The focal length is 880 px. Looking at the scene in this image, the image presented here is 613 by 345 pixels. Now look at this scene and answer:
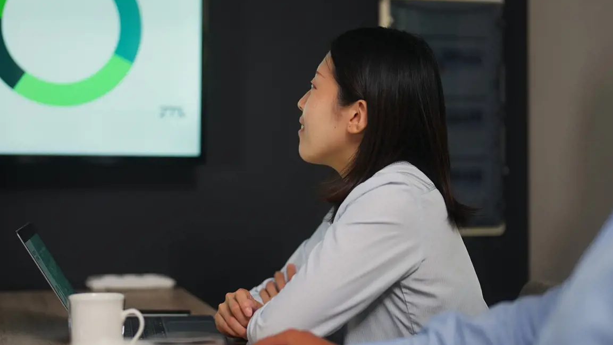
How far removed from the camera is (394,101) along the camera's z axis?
1.84m

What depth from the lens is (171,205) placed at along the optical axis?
2.98 meters

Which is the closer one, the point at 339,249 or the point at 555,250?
the point at 339,249

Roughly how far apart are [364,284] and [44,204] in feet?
5.17

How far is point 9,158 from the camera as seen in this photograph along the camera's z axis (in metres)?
2.74

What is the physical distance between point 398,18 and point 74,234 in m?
1.37

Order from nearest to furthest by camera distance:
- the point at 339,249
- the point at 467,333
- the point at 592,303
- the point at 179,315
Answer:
the point at 592,303
the point at 467,333
the point at 339,249
the point at 179,315

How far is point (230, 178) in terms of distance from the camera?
3.05 meters

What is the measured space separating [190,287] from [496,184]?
1195 millimetres

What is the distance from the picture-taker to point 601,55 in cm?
307

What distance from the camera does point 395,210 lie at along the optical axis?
165cm

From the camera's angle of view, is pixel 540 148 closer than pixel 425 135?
No

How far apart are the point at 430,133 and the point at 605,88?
4.71 ft

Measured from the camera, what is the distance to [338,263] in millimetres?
1587

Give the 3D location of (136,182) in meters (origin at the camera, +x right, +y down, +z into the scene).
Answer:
(-0.57, 0.03, 2.95)

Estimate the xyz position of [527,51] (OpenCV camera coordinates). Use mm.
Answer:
(837, -460, 3390)

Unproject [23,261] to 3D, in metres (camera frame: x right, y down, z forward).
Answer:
(-0.93, 0.29, 2.84)

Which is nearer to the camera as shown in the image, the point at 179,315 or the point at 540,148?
the point at 179,315

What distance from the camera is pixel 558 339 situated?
91 centimetres

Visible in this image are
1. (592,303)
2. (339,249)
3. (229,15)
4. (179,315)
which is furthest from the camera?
(229,15)

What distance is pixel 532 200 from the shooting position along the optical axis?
3382mm

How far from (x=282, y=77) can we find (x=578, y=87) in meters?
1.05

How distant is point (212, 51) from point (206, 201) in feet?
1.69
